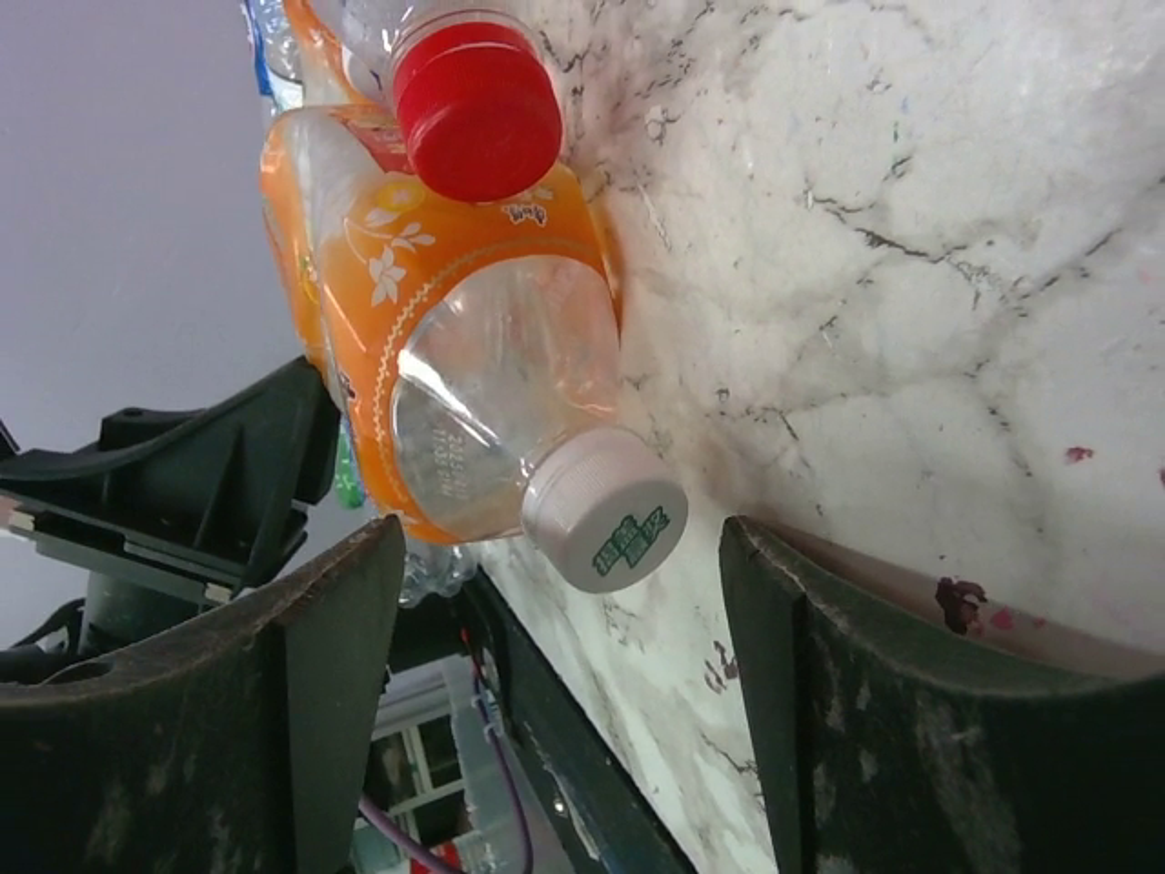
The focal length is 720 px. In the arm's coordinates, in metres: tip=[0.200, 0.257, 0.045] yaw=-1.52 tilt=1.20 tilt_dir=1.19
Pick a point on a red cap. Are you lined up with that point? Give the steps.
Red cap: pixel (479, 117)
Going straight down, the gripper lands at: (706, 498)
Offset right in the image ≈ -0.025 m
Offset up in the image ≈ 0.078 m
Image right, in the arm's axes = (cos(yaw), sin(yaw)) = (cos(-1.52), sin(-1.52)) = (0.051, -0.999)
Image up, in the arm's axes = (-sin(yaw), cos(yaw)) = (0.999, 0.051)
Move = offset right × image right + offset up × image up = -0.025 × (0.051, -0.999) + 0.078 × (0.999, 0.051) = (0.077, 0.029) m
Goal = tip + move = (0.200, 0.257) + (0.077, 0.029) = (0.277, 0.286) m
Length of the move = √(0.077² + 0.029²) = 0.082 m
Lined up (within 0.02 m)? 0.082 ≥ 0.02, so no
